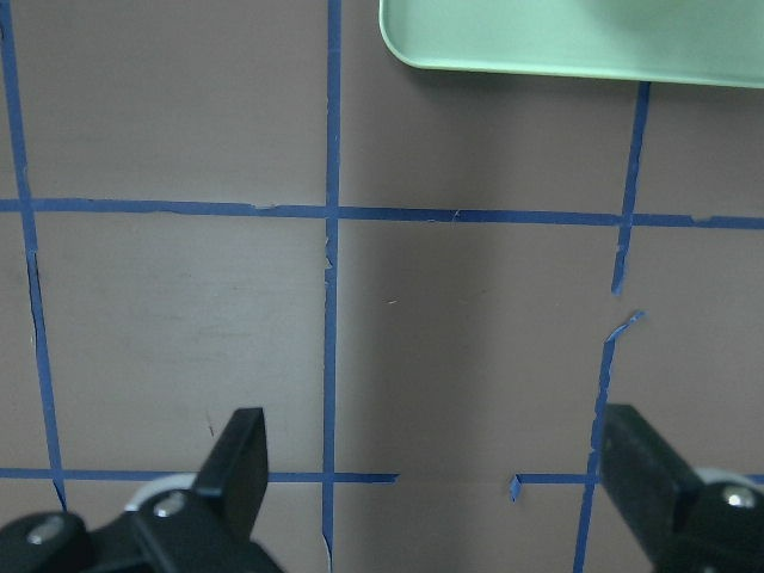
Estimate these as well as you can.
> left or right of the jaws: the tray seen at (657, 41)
right
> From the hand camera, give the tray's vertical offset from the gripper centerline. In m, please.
0.165 up
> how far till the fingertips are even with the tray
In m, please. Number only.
0.307
